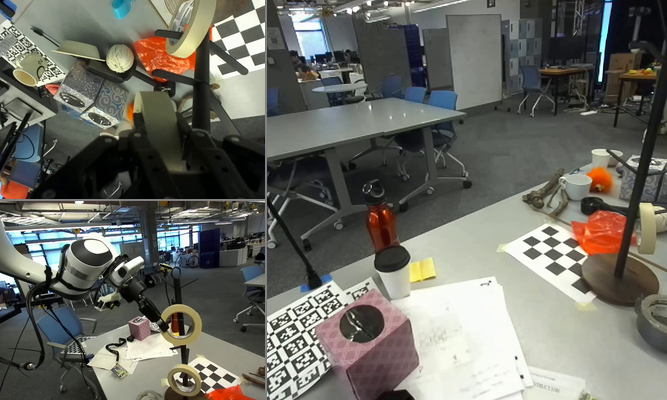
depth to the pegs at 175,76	10in
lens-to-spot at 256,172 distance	5in
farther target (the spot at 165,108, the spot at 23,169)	the spot at 23,169
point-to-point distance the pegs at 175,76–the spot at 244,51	15in
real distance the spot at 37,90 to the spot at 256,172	54in
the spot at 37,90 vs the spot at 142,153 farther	the spot at 37,90
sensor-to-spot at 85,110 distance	28in
